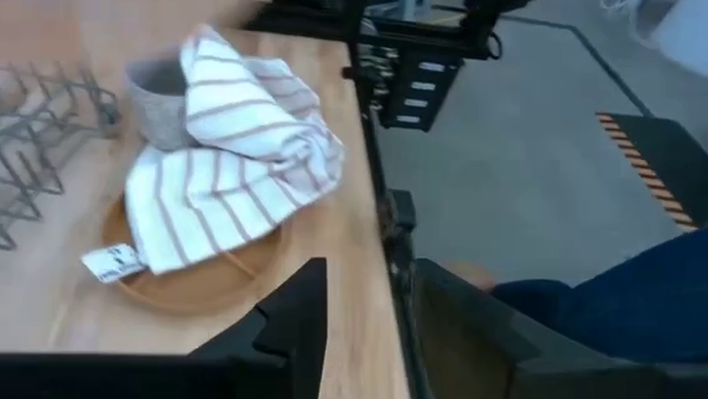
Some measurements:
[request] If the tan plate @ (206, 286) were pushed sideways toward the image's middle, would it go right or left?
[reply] Right
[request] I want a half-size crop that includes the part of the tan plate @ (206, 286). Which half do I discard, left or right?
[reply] Right
